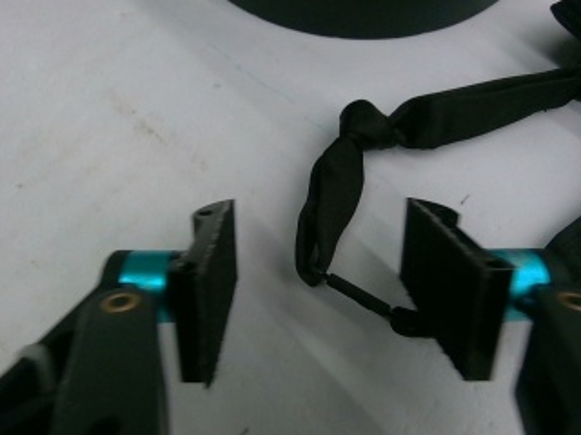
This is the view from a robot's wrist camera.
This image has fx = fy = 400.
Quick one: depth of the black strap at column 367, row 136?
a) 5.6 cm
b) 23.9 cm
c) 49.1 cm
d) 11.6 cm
d)

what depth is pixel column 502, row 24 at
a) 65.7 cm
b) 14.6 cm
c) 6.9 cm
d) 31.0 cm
b)

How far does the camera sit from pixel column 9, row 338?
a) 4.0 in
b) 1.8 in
a)

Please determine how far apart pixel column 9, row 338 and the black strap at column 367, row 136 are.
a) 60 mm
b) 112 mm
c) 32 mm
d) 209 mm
b)

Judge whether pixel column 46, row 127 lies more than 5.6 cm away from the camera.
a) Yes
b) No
a)

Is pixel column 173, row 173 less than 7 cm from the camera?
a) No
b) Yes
a)

